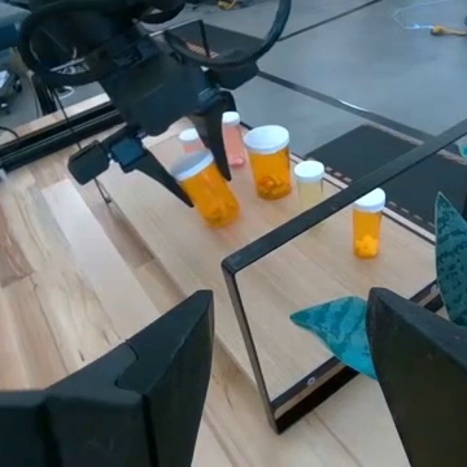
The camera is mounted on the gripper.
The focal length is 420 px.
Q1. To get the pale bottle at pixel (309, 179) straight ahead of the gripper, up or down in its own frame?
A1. down

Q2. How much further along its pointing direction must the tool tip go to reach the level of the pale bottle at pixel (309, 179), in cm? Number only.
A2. 27.9

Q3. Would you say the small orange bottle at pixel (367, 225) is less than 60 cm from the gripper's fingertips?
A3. Yep

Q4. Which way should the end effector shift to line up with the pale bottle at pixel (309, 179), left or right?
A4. right

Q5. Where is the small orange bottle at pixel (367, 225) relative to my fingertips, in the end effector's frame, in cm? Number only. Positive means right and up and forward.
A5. (8.4, -5.9, 23.5)

